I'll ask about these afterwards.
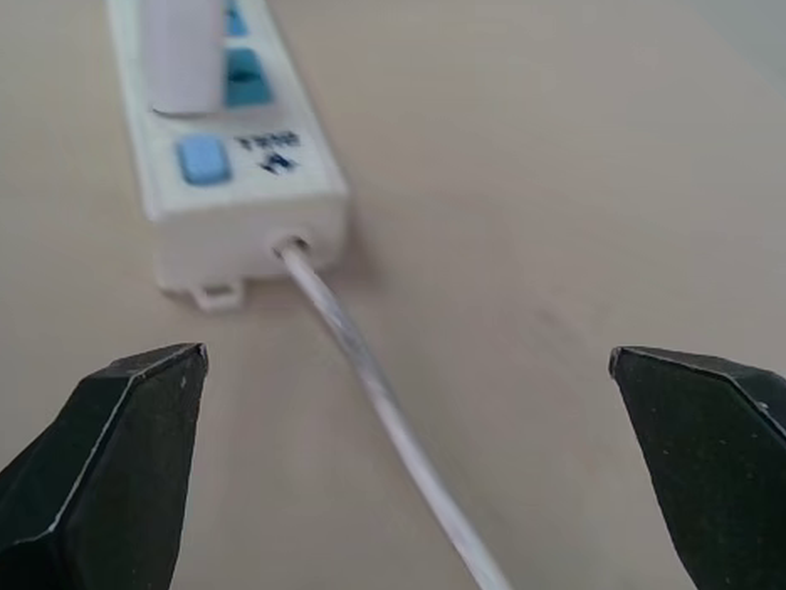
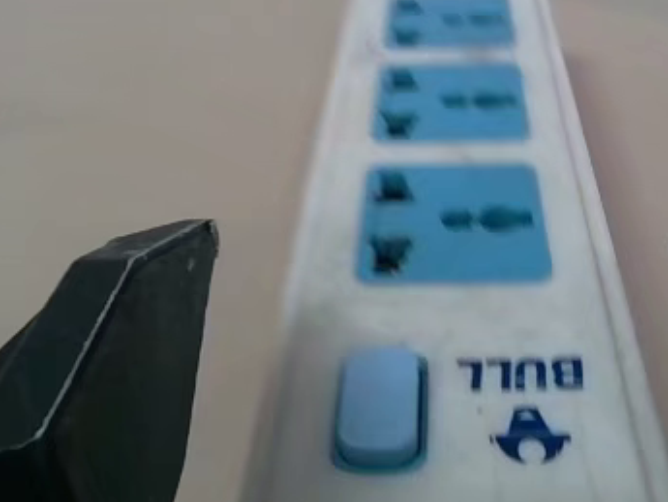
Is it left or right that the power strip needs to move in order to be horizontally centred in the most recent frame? left
